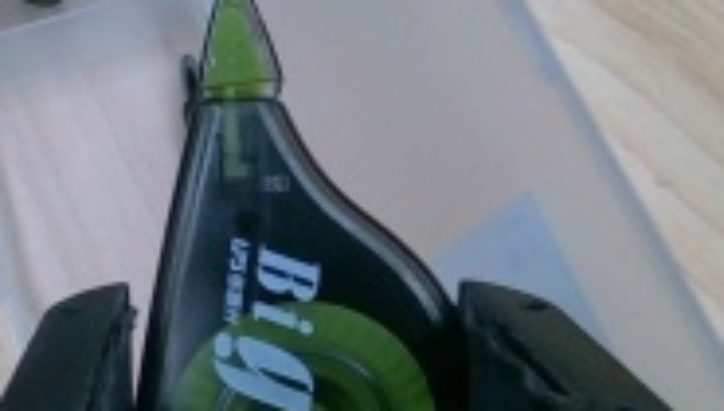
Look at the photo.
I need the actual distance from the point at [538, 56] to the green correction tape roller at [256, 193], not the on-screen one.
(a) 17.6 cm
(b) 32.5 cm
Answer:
(a) 17.6 cm
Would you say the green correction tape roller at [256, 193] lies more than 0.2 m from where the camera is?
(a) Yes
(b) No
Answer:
(b) No
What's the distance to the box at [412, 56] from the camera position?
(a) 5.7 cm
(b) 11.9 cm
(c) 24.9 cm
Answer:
(c) 24.9 cm
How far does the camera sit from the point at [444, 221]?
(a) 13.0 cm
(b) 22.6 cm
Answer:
(b) 22.6 cm
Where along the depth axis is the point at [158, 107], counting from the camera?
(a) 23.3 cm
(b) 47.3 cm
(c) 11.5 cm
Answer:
(a) 23.3 cm
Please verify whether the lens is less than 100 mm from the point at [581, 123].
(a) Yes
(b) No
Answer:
(b) No
